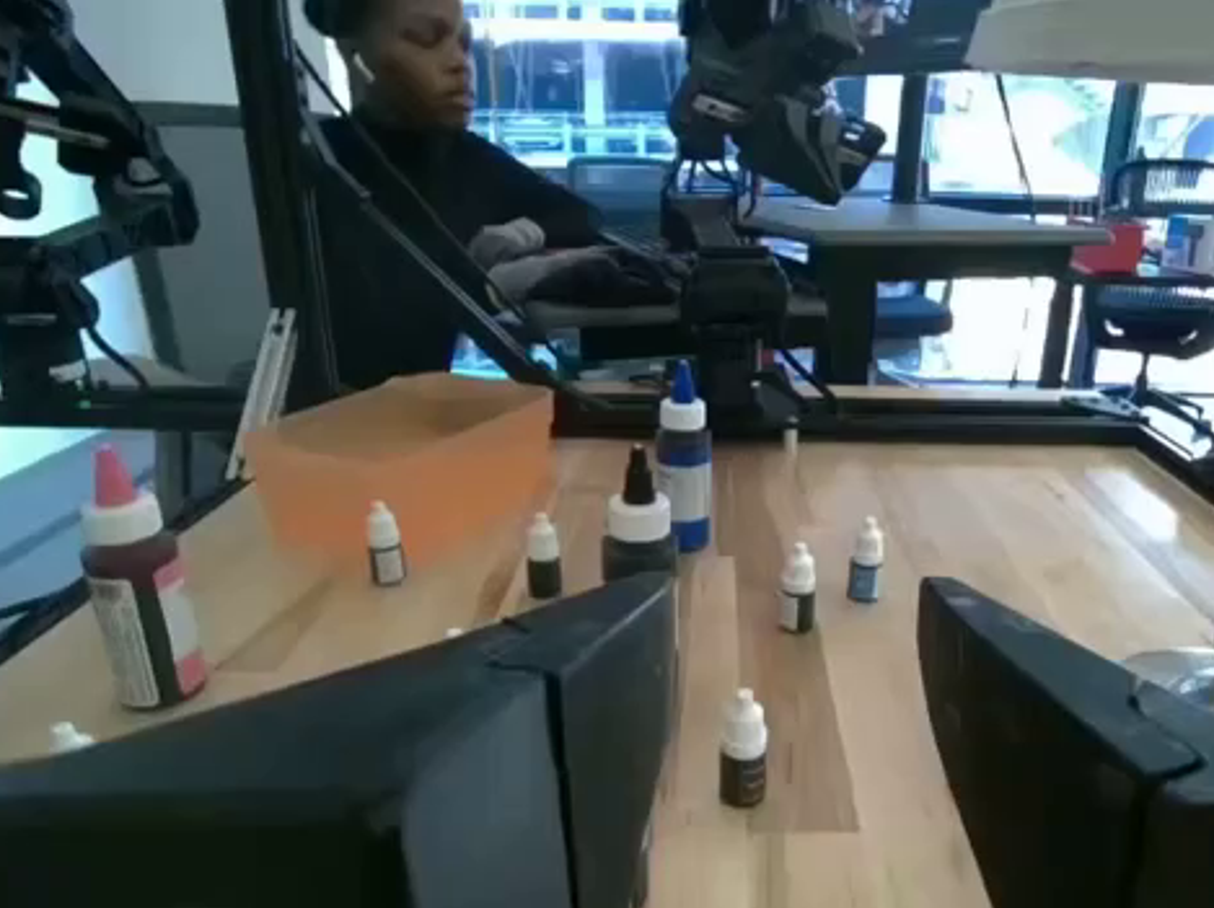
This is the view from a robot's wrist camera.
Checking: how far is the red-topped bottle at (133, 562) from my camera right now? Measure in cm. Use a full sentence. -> The red-topped bottle at (133, 562) appears at a camera distance of 34.7 cm.
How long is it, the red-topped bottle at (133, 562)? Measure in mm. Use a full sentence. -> Based on the photo, the length of the red-topped bottle at (133, 562) is estimated at 118 mm.
